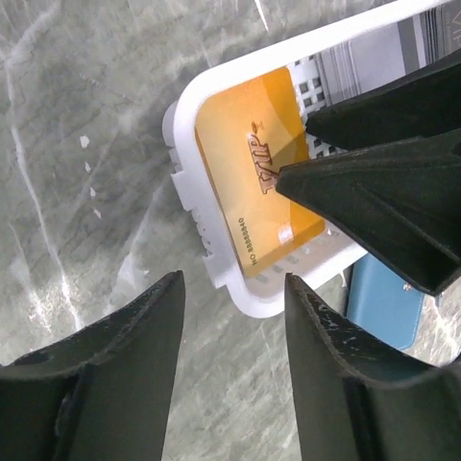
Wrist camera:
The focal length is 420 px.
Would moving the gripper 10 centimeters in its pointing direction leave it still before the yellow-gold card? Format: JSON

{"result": false}

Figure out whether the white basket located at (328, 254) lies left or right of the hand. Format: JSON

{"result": "right"}

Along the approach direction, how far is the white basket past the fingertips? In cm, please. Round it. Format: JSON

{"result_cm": 4}

